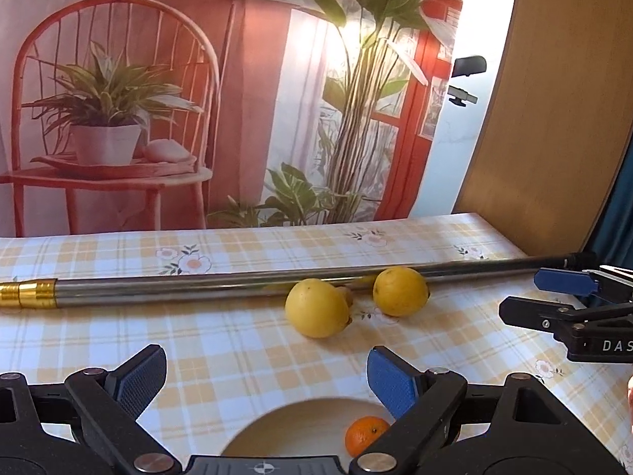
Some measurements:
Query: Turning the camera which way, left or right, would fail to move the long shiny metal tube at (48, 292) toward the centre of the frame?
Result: right
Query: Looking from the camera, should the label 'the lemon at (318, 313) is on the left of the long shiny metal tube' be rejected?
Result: yes
